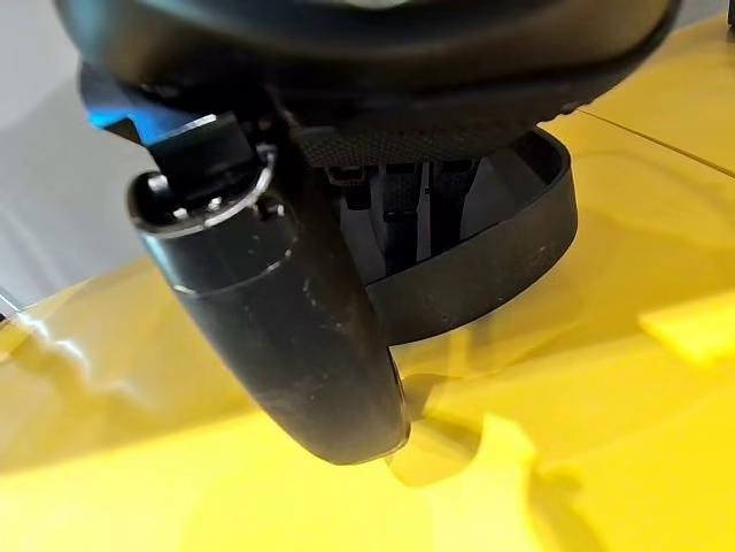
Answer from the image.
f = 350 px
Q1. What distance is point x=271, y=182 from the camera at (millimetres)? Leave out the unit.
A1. 59

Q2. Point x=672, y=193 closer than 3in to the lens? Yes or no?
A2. No.

